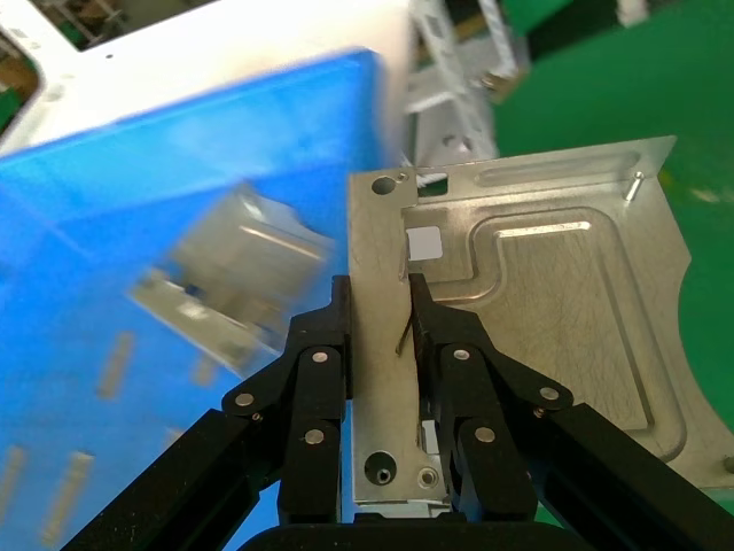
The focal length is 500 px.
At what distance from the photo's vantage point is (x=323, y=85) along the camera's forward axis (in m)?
0.31

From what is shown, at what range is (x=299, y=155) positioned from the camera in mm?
361

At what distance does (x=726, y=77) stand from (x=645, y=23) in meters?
0.15

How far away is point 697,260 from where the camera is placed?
0.46m

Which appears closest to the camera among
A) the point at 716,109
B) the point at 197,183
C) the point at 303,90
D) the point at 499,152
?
the point at 303,90

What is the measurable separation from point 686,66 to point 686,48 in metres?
0.03

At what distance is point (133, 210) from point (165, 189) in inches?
1.64

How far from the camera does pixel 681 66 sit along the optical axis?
0.59 m

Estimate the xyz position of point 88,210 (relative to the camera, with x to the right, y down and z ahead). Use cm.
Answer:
(-25.5, -5.9, 44.5)

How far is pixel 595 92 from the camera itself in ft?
2.07

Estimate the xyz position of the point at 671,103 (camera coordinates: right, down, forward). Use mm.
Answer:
(339, -191, 569)

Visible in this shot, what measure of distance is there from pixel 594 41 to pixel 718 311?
1.393 ft

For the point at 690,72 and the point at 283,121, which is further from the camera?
the point at 690,72

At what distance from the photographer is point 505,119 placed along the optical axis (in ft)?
2.25

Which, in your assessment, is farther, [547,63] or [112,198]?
[547,63]

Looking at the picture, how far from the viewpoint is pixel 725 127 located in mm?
521

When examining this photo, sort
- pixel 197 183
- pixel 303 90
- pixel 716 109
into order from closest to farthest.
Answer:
pixel 303 90 → pixel 197 183 → pixel 716 109

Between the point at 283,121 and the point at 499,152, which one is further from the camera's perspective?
the point at 499,152

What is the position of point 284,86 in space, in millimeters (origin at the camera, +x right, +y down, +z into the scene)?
(-53, -121, 319)

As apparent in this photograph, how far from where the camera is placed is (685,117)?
0.55 metres

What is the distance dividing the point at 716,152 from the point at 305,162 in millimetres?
423

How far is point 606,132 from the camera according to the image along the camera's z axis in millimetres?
591

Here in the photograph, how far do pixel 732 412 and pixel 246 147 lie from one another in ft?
1.37
